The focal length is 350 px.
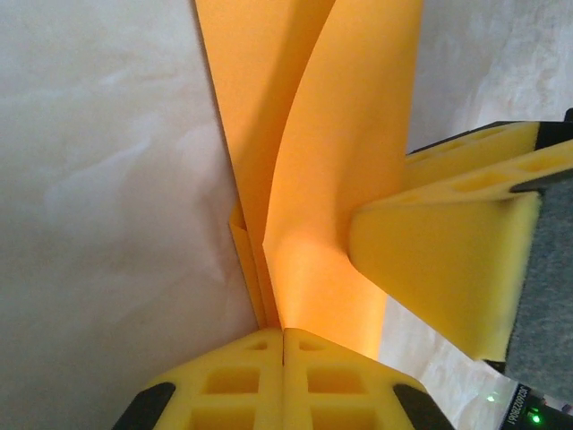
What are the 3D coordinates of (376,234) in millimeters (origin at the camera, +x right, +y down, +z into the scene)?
(23, 4, 84)

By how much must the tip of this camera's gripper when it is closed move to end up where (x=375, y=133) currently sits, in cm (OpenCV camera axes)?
(2.5, -5.7, 0.1)

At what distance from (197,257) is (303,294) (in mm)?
29

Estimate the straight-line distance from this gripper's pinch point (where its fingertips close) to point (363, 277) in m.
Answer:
0.029

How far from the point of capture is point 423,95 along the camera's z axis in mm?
142

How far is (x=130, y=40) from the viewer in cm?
6.4

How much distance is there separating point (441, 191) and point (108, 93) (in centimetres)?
7.1

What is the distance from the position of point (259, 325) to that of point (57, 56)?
7.3cm

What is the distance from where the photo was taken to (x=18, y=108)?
5.4 cm

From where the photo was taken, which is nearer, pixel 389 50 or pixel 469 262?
pixel 469 262

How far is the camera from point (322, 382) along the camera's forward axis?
7.3 cm

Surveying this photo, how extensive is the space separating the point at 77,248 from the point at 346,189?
63mm

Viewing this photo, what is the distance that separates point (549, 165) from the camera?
71 millimetres

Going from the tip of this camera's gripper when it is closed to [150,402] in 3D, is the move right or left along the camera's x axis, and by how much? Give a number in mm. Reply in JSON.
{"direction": "left", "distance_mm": 22}

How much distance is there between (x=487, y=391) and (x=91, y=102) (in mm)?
312

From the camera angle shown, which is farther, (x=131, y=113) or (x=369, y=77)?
(x=369, y=77)

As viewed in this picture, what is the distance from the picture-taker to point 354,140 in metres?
0.091

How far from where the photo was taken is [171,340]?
0.252 ft

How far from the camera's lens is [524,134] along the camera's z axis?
0.104 metres

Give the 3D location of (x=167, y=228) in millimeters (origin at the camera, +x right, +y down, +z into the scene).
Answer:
(-24, 2, 73)

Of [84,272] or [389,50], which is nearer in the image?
[84,272]

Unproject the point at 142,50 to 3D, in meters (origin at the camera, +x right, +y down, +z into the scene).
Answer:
(-0.026, -0.032, 0.066)

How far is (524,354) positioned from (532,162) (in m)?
0.040

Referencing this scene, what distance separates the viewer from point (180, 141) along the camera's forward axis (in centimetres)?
7.3

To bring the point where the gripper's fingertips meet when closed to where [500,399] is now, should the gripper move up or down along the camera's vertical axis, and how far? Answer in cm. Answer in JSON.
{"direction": "down", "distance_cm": 11.7}
